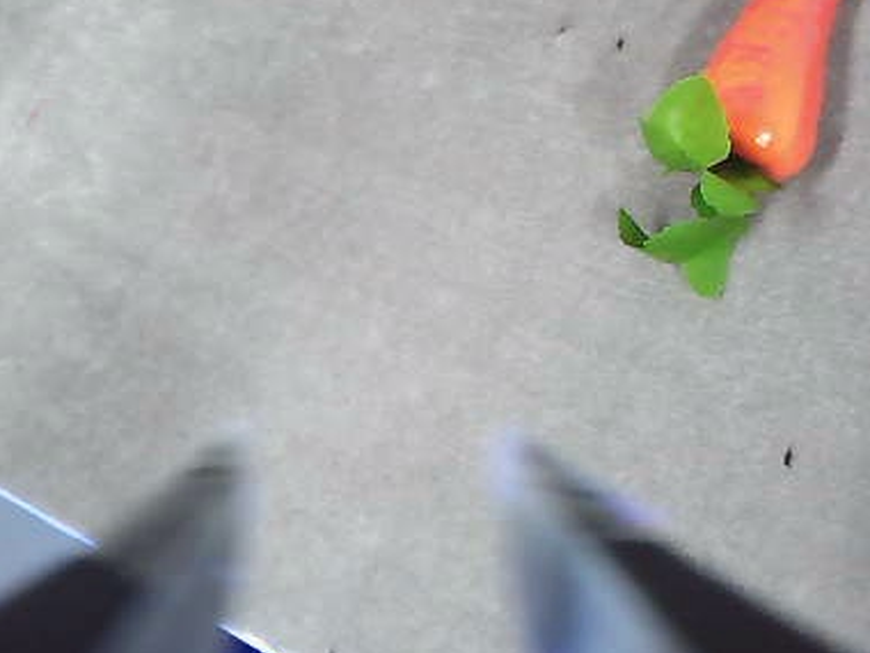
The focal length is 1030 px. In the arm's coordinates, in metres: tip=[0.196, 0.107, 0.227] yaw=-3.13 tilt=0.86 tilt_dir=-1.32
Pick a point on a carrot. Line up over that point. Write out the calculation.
Carrot: pixel (768, 67)
Going straight down, the gripper lands at: (557, 647)
Gap right in the image ≈ 0.085 m
Gap up in the image ≈ 0.172 m
Image right, in the arm's axes = (cos(yaw), sin(yaw)) = (cos(-3.13), sin(-3.13)) = (-1.000, -0.012)
Image up, in the arm's axes = (-sin(yaw), cos(yaw)) = (0.012, -1.000)
Move = gap right × image right + gap up × image up = 0.085 × (-1.000, -0.012) + 0.172 × (0.012, -1.000) = (-0.083, -0.173) m
New position = tip + move = (0.196, 0.107) + (-0.083, -0.173) = (0.113, -0.066) m
Length of the move = √((-0.083)² + (-0.173)²) = 0.192 m
Lined up before moving (within 0.02 m)? 0.192 ≥ 0.02, so no
